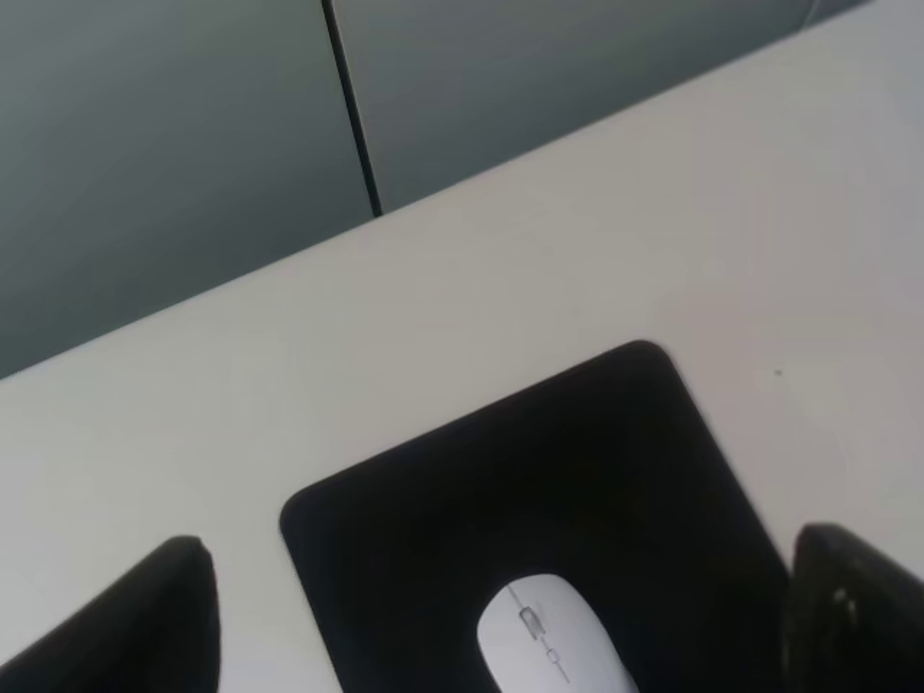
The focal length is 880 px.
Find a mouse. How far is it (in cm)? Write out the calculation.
Position in the image: (556, 647)
Edge pixels: (477, 633), (607, 633)
Size in the image = 607 − 477 = 130 px
Real size ≈ 6.6 cm
Depth = focal length × real size / size in the image = 880 × 6.6 / 130 = 44.7 cm
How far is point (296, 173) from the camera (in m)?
0.687
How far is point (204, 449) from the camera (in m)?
0.497
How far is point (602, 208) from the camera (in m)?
0.537
